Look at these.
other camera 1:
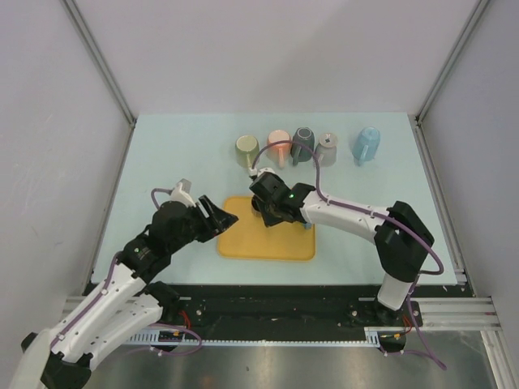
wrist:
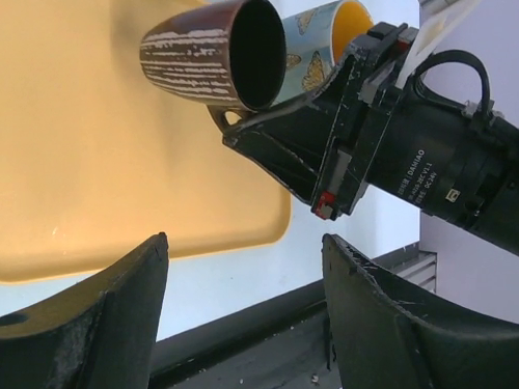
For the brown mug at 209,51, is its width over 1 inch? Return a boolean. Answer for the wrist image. True
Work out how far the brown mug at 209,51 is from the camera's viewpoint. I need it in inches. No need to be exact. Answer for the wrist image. 9
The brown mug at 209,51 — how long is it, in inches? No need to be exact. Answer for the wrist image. 4
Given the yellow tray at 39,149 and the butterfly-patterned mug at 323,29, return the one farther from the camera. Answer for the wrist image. butterfly-patterned mug
